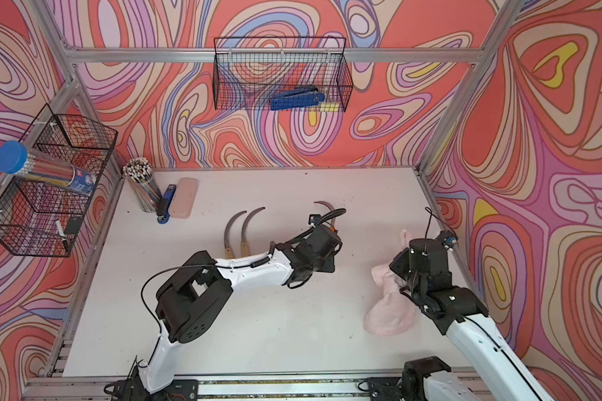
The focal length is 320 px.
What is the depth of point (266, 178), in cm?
122.0
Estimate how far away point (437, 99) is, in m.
1.050
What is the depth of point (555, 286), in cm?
71.0
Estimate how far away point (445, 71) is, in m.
0.974
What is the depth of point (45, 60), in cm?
85.2
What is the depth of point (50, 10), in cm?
82.0
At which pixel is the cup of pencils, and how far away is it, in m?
(138, 172), 0.966 m
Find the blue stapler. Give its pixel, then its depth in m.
(162, 203), 1.075 m
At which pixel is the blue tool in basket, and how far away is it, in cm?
(312, 96), 87.5 cm
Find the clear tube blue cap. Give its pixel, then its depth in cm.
(12, 156), 63.5 cm
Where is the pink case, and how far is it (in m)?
(182, 205), 1.087 m
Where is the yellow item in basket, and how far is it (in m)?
(325, 107), 0.860 m
